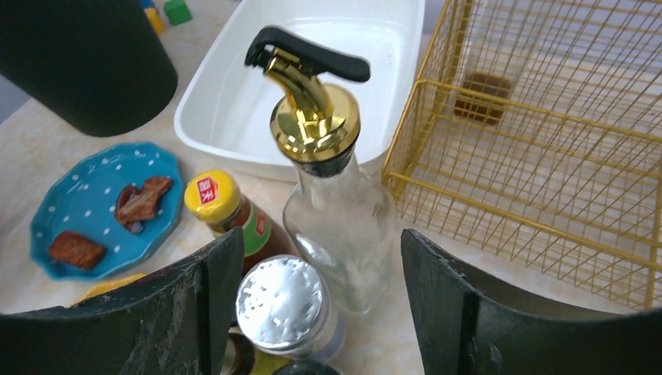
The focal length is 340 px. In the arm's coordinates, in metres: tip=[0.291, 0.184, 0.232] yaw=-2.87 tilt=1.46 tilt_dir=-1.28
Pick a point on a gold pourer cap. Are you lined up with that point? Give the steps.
Gold pourer cap: at (315, 119)
Spot straight below the gripper: (355, 334)
Gap right in the image: about 0.004 m
Gap up in the image: about 0.025 m
Image right, in the arm's axes = (cos(yaw), sin(yaw)) = (cos(-2.87), sin(-2.87)) = (-0.963, -0.268)
Image up, in the arm's axes = (-sin(yaw), cos(yaw)) = (0.268, -0.963)
Move = gap right * image right + gap up * image up = 0.004 * (-0.963, -0.268) + 0.025 * (0.268, -0.963) = (0.003, -0.025) m
Target = tip + move = (0.291, 0.184) + (0.003, -0.025) = (0.294, 0.159) m
Length of the move = sqrt(0.003^2 + (-0.025)^2) = 0.025 m
Lined up (within 0.02 m)? 0.025 >= 0.02, so no
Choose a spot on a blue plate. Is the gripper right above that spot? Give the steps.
Blue plate: at (76, 207)
Spot straight below the gripper: (355, 334)
Gap right in the image: about -0.363 m
Gap up in the image: about 0.161 m
Image right, in the arm's axes = (cos(yaw), sin(yaw)) = (cos(-2.87), sin(-2.87)) = (-0.963, -0.268)
Image up, in the arm's axes = (-sin(yaw), cos(yaw)) = (0.268, -0.963)
Move = gap right * image right + gap up * image up = -0.363 * (-0.963, -0.268) + 0.161 * (0.268, -0.963) = (0.393, -0.058) m
Target = tip + move = (0.291, 0.184) + (0.393, -0.058) = (0.684, 0.126) m
Length of the move = sqrt(0.393^2 + (-0.058)^2) = 0.397 m
Lined up (within 0.02 m)? 0.397 >= 0.02, so no
